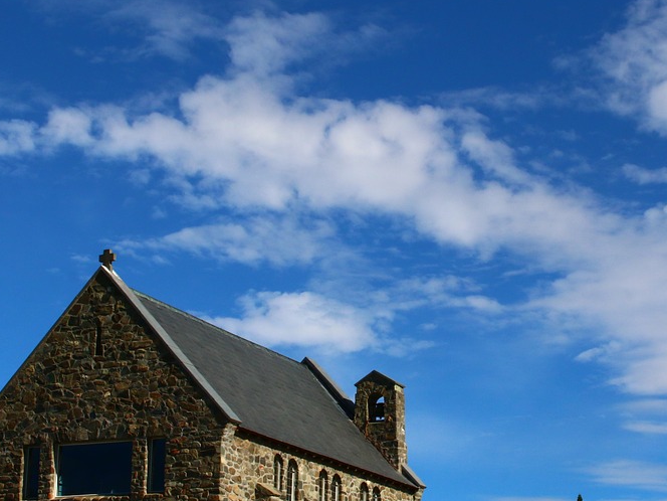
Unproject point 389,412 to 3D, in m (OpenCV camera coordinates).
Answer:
(2.09, 6.07, 42.95)

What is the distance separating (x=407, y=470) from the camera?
141 ft

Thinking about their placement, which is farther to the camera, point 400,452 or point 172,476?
point 400,452

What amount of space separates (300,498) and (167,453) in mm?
5233

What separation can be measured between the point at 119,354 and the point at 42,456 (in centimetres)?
331

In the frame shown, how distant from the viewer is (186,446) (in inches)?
1177

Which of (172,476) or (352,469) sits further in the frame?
(352,469)

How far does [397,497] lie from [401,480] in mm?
624

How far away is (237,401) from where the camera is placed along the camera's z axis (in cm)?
3216

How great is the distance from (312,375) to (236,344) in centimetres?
686

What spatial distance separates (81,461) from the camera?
103ft

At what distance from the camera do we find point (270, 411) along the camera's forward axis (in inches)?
1352

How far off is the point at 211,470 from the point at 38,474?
5.19m

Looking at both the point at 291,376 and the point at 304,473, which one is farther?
the point at 291,376

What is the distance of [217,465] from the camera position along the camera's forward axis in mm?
29313

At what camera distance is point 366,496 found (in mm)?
38330

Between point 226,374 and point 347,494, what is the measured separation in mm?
6054

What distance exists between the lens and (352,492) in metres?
37.1

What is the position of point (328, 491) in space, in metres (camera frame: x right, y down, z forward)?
(-0.12, 7.39, 35.52)

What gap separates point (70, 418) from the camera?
103 ft

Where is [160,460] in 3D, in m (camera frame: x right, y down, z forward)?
(-4.44, 5.42, 30.34)
